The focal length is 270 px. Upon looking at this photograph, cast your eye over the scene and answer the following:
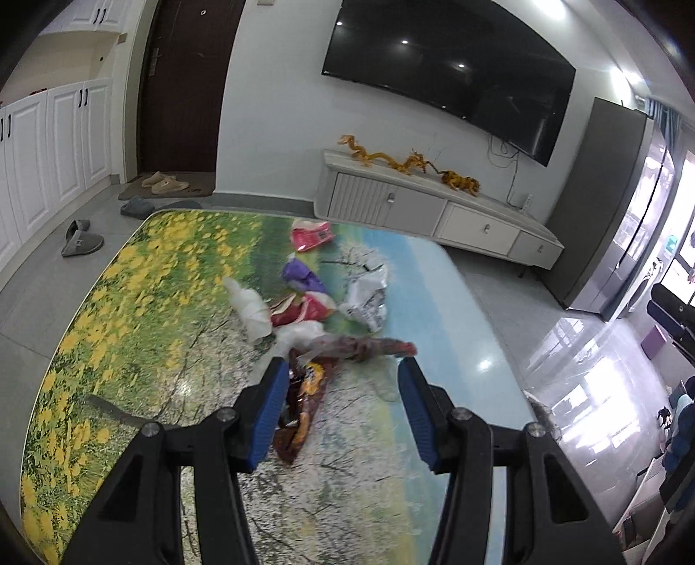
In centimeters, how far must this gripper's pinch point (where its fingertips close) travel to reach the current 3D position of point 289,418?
9.4

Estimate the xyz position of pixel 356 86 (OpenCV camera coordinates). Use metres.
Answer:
(0.064, -1.053, 1.060)

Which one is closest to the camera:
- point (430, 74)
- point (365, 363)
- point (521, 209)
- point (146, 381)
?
point (146, 381)

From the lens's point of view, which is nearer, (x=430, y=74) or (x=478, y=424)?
(x=478, y=424)

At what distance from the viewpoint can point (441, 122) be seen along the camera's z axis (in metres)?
1.204

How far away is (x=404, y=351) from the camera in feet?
0.850

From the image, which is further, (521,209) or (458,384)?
(521,209)

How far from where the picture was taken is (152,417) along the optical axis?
0.555 ft

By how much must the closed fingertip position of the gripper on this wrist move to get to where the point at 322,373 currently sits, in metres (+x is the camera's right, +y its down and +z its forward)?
(-0.018, 0.035, 0.093)

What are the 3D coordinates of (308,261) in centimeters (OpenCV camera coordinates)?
(-5.2, -4.7, 38.8)

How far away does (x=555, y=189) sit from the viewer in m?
1.513

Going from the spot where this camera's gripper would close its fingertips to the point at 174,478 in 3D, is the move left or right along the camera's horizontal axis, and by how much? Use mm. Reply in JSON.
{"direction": "left", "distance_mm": 53}

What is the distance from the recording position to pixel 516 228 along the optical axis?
54.91 inches

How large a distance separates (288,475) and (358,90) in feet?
4.894

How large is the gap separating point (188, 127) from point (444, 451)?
234.2cm

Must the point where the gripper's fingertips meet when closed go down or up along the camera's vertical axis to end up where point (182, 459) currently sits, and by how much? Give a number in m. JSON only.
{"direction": "down", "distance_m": 0.018}

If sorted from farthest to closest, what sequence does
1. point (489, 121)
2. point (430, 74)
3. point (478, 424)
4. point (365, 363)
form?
point (489, 121) > point (430, 74) > point (365, 363) > point (478, 424)

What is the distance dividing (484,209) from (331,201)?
2.803 feet

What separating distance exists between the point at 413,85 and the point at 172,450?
4.964 ft

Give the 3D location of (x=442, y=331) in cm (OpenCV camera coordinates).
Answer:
(13.2, 5.2, 34.0)

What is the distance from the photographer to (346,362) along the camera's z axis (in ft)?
0.889

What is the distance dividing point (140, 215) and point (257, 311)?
1.449 metres

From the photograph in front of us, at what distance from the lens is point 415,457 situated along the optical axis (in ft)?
0.667

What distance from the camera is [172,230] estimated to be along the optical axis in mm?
373

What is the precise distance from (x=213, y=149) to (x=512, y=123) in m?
2.129

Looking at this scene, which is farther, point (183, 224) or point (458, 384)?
point (183, 224)

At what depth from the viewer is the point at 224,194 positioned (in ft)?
4.563
